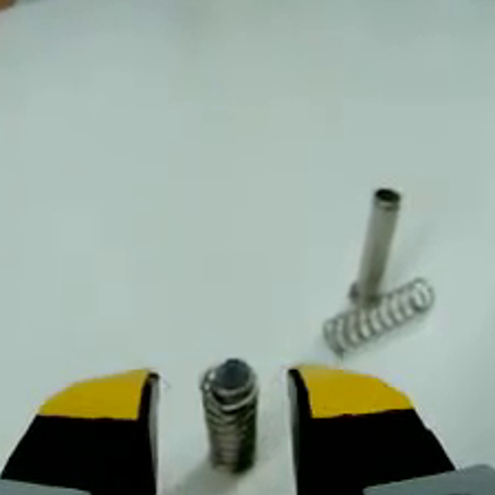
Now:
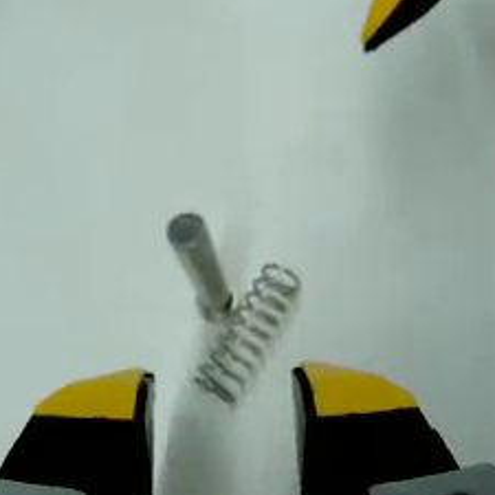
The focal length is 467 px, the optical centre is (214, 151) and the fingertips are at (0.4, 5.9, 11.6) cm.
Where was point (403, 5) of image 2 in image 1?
out of view
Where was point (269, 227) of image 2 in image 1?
[427, 265]
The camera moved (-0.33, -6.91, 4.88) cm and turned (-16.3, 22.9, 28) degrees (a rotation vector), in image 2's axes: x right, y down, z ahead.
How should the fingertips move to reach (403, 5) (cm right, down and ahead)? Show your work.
In image 1: out of view, so can't triangulate
Depth by eye ≈ 16.7 cm
Right of the camera ≈ 7.4 cm
Down from the camera ≈ -5.7 cm
Offset = (right, down, depth) - fingertips = (7.4, -5.7, 16.7) - (0.4, 5.9, 11.6) = (7.0, -11.6, 5.1) cm
Is that point where the fingertips would close? no
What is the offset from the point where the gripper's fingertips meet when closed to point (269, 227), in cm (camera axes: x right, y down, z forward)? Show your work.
In image 1: (427, 265)
Lens distortion: large, but it has little effect on this depth
With the camera's turn undone = (427, 265) rotated by (16.3, -22.9, -28) degrees = (227, 70)
Shift in y = 70 - 227 = -157 px
Pixels from centre = 70 - 151 = -81 px
Depth = (focal length * move down - pixels from centre * move ahead) / shift = (467 * (-6.91) - (-81) * 4.88) / (-157) = (-3226.97 - (-395.28)) / (-157) = -2831.69 / (-157) = 18.0 cm
Right of the camera = (x - centre x) * depth / focal length = (269 - 214) * 18.0 / 467 = 2.1 cm
Down from the camera = (y - centre y) * depth / focal length = (227 - 151) * 18.0 / 467 = 2.9 cm
Offset = (right, down, depth) - fingertips = (2.1, 2.9, 18.0) - (0.4, 5.9, 11.6) = (1.7, -3.0, 6.4) cm
Is that point where the fingertips would close? no
